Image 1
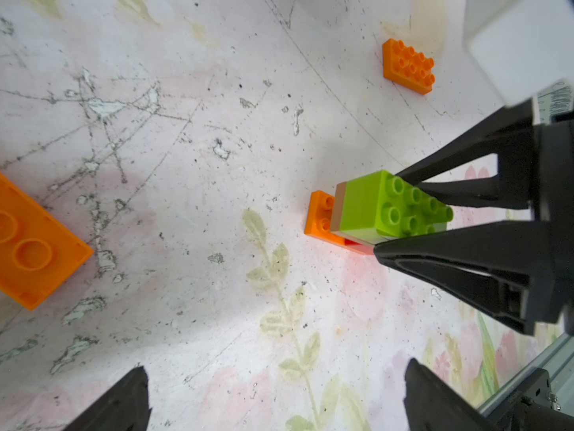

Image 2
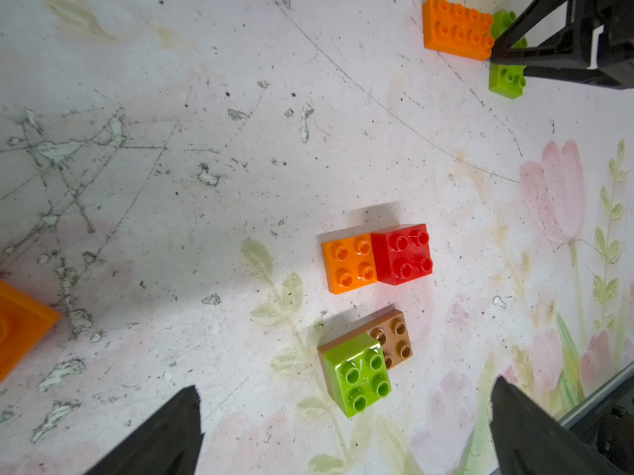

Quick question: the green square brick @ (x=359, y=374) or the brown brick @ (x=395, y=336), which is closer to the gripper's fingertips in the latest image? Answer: The green square brick
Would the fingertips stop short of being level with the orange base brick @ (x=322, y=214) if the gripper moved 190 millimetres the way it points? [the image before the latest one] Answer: No
